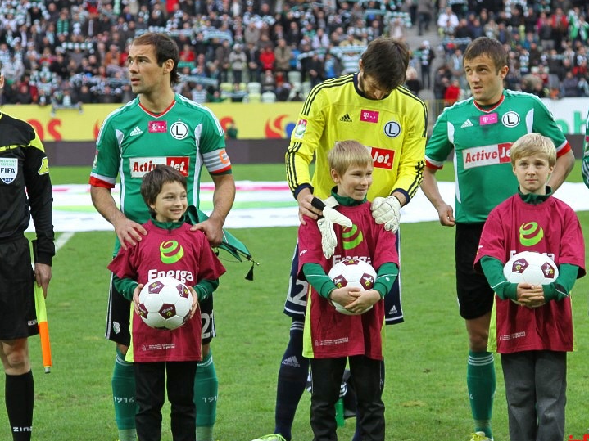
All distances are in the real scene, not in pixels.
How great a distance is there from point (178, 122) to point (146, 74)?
1.07 ft

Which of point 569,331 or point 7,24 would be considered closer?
point 569,331

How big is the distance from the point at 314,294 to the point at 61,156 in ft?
74.3

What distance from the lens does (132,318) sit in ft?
17.6

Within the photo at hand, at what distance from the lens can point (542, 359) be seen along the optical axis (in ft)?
17.0

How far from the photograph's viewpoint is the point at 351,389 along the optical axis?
6.72 m

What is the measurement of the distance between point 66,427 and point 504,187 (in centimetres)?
321

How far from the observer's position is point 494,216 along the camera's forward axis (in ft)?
17.5

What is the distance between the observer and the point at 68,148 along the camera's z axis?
27023 millimetres

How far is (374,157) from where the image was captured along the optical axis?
19.1 ft

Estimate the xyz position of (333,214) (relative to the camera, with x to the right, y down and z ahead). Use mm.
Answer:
(202, -30, 5209)

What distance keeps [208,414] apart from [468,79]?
2517 mm

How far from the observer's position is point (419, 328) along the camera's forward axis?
938 centimetres

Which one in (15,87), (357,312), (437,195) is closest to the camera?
(357,312)

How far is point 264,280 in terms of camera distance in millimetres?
11855

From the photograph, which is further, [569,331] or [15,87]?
[15,87]

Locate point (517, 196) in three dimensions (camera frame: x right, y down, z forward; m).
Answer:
(1.20, -0.13, 5.33)

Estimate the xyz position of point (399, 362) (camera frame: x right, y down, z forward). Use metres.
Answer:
(0.86, 1.17, 8.19)

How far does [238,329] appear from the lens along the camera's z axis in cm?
944

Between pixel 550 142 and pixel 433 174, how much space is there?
1.33 m

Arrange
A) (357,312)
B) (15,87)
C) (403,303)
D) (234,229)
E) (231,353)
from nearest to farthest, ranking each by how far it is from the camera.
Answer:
1. (357,312)
2. (231,353)
3. (403,303)
4. (234,229)
5. (15,87)

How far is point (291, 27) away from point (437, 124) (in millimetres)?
29826

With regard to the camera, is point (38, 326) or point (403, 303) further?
point (403, 303)
